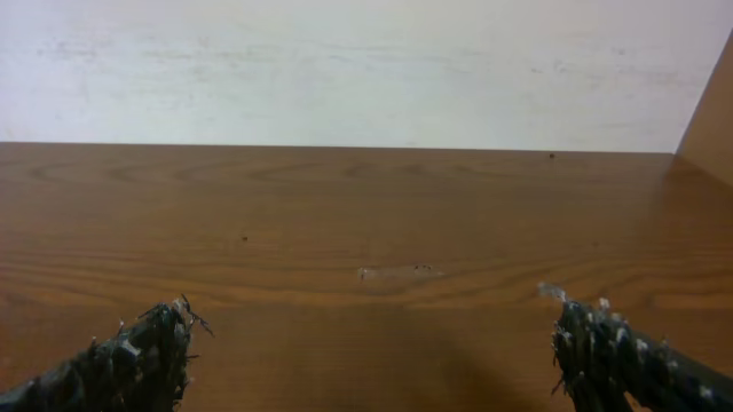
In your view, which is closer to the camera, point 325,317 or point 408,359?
point 408,359

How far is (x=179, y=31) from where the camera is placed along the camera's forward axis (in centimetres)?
52.5

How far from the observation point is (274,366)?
0.270 meters

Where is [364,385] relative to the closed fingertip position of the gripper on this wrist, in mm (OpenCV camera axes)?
(2, 93, 166)

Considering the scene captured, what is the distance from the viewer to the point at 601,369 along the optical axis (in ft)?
0.251

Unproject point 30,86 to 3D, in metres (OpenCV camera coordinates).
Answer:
(-0.506, -0.179, 0.561)

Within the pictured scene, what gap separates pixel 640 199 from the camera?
1.607 feet

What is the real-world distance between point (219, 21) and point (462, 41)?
0.347 metres

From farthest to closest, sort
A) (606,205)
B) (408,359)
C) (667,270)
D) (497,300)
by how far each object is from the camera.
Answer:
1. (606,205)
2. (667,270)
3. (497,300)
4. (408,359)

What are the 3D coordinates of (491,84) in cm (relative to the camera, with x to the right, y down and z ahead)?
(19.7, -18.3, 56.6)

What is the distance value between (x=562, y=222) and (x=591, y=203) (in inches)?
2.97

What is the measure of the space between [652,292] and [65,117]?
0.812 meters

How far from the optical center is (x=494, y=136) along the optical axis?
0.608m

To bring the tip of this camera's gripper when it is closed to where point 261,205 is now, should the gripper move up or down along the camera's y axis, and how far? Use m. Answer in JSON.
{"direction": "up", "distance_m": 0.033}

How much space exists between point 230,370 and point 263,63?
17.11 inches

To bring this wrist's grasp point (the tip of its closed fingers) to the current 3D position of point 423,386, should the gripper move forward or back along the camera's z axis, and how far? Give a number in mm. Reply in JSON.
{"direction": "forward", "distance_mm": 166}

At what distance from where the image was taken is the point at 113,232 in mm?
404

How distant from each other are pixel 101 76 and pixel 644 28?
31.54 inches

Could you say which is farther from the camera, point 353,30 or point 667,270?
point 353,30

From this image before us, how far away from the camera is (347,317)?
0.311 m

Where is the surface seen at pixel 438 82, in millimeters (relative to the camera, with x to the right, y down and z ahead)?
(115, -184, 564)

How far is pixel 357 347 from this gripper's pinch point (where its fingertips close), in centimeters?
20.6

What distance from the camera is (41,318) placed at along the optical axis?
0.302 meters

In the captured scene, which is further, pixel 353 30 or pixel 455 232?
pixel 353 30

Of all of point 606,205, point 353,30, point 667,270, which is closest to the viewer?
point 667,270

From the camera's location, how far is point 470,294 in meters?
0.336

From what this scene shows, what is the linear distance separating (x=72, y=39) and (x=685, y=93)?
0.924 metres
